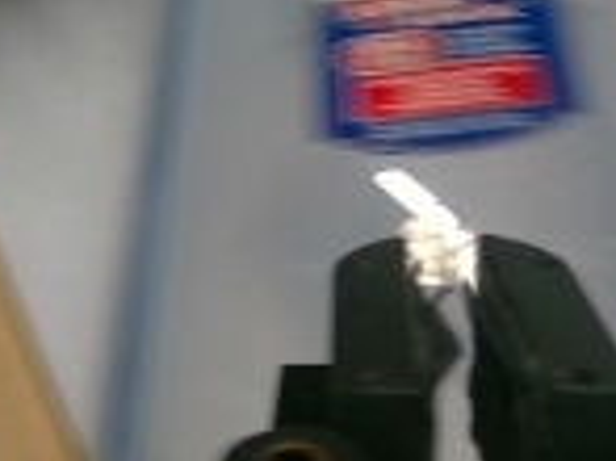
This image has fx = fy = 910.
Of pixel column 127, row 345 and the lid at pixel column 467, row 31, the more remote from the camera is the lid at pixel column 467, row 31.
The distance between the lens and pixel column 576, row 18 is 0.285 m.
The distance separating pixel column 178, row 349 and pixel column 127, row 345 is roughly 0.014 m.
Along the camera's viewing axis, pixel column 354, row 27 is 0.297 m out.
In the depth comparison of pixel column 178, row 349 and pixel column 56, row 102, the closer one is pixel column 178, row 349.
